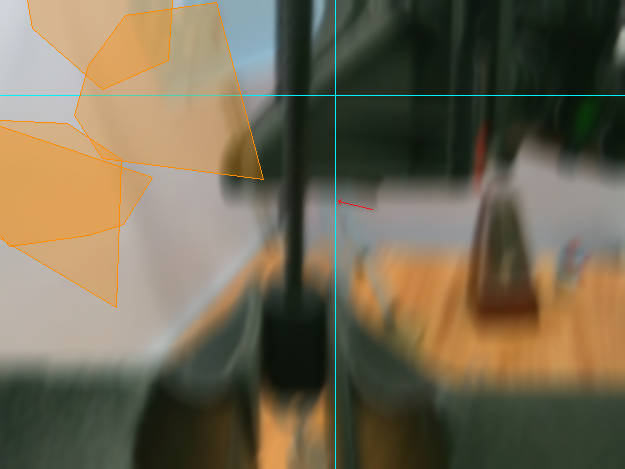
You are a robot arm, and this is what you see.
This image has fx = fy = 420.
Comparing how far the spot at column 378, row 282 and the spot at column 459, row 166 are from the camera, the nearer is the spot at column 459, row 166.
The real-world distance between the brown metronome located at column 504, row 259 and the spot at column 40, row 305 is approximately 66.6 cm.
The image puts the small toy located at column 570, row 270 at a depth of 64.3 cm.
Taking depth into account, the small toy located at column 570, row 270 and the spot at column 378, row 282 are 28.9 cm apart.
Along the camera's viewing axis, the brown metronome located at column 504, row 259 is 61.0 cm out.
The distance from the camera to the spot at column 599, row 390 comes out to 3.5 cm.
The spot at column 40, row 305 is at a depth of 58.6 cm.
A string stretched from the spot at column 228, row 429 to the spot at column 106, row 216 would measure 69.4 cm.
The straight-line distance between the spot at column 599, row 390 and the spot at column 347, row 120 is 12.0 cm.
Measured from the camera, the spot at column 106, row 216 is 67.6 cm away.
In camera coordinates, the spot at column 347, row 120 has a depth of 14.3 cm.
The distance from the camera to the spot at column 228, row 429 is 6.4 cm.
